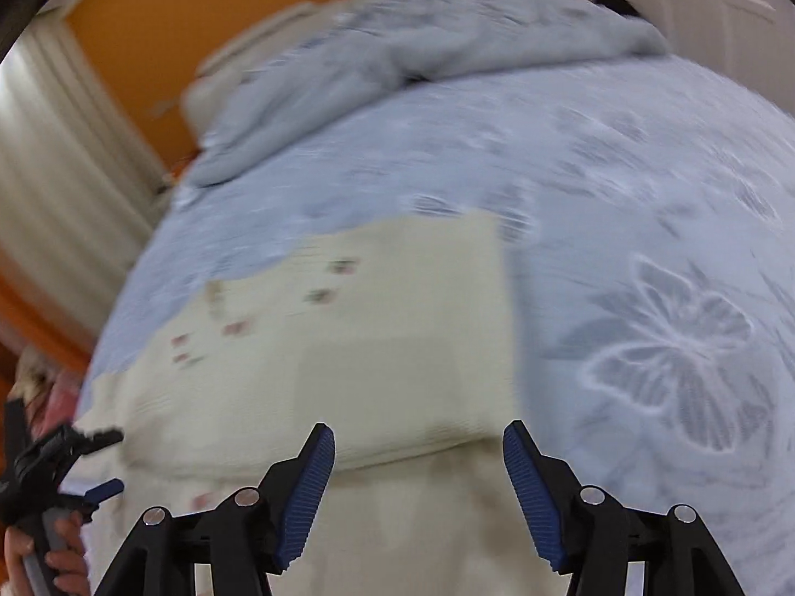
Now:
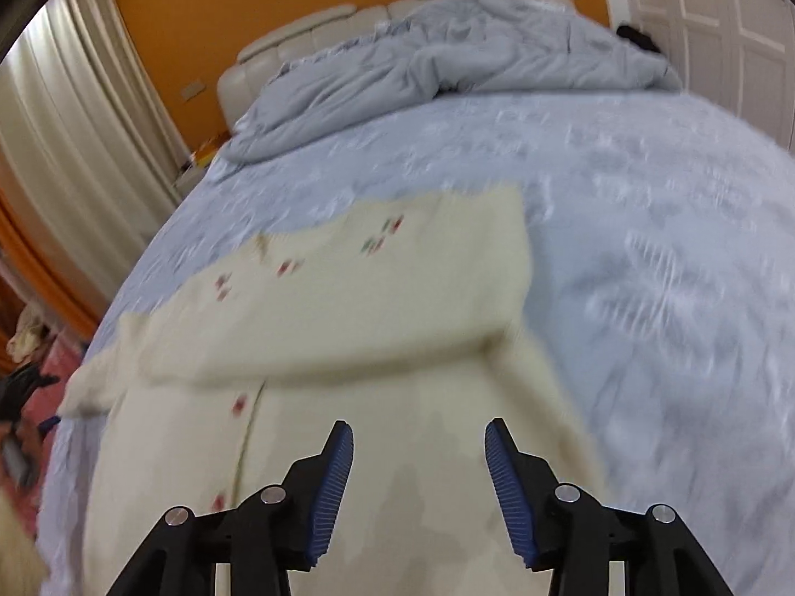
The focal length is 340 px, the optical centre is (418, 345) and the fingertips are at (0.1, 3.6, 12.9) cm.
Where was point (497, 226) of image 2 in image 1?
[466, 263]
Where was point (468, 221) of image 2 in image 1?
[431, 257]
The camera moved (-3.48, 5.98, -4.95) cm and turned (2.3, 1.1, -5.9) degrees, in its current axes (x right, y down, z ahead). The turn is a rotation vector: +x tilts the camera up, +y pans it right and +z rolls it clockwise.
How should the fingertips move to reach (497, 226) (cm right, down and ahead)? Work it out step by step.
Match in image 1: (466, 263)
Lens distortion: too large to triangulate
Depth ~ 28.8 cm
Right of the camera ~ 7.2 cm
Down from the camera ~ -10.8 cm
From the fingertips = (right, down, depth) - fingertips = (7.2, -10.8, 28.8) - (0.1, 3.6, 12.9) = (7.1, -14.4, 15.9) cm
Between the fingers? no
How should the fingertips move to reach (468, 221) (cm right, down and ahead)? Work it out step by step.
Match in image 1: (431, 257)
Lens distortion: too large to triangulate
Depth ~ 31.0 cm
Right of the camera ~ 4.8 cm
Down from the camera ~ -12.0 cm
From the fingertips = (right, down, depth) - fingertips = (4.8, -12.0, 31.0) - (0.1, 3.6, 12.9) = (4.7, -15.6, 18.1) cm
Between the fingers? no
